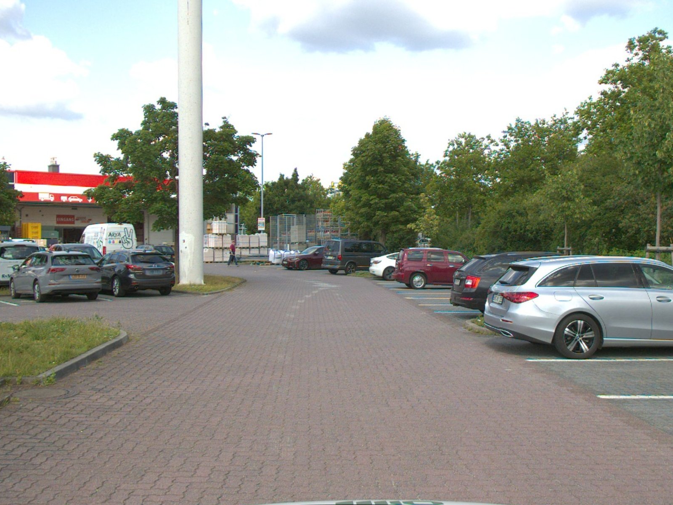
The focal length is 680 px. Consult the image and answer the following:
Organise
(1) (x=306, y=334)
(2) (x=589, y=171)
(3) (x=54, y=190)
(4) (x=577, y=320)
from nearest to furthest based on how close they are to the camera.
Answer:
(4) (x=577, y=320) → (1) (x=306, y=334) → (2) (x=589, y=171) → (3) (x=54, y=190)

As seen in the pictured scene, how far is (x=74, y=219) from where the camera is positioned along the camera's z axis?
7903cm

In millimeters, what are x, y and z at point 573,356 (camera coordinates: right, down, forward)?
(3445, 1443, 9814)

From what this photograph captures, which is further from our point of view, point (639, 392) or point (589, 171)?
point (589, 171)

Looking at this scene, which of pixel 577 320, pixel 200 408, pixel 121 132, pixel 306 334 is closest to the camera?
pixel 200 408

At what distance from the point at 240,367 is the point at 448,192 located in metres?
60.7

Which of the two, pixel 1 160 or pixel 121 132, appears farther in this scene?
pixel 121 132

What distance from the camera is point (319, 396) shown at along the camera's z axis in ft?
23.7

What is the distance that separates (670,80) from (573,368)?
7.43 meters

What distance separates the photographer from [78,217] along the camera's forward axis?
79292mm

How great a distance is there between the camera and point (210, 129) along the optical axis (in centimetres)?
2817

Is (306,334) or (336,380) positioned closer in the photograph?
(336,380)

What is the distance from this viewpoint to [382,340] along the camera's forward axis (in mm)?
11895

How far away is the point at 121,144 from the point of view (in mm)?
27192

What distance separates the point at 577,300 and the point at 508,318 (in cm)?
103

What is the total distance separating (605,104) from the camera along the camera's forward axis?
149 feet

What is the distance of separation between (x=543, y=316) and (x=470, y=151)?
204ft

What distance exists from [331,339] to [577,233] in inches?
741

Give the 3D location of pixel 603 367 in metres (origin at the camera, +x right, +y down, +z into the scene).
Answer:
(3.61, 1.49, 9.11)

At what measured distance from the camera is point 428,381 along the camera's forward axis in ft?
26.3

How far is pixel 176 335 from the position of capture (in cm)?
1213

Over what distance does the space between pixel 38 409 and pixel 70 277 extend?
14301 mm

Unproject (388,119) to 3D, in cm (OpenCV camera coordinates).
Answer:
(368, -904, 4835)
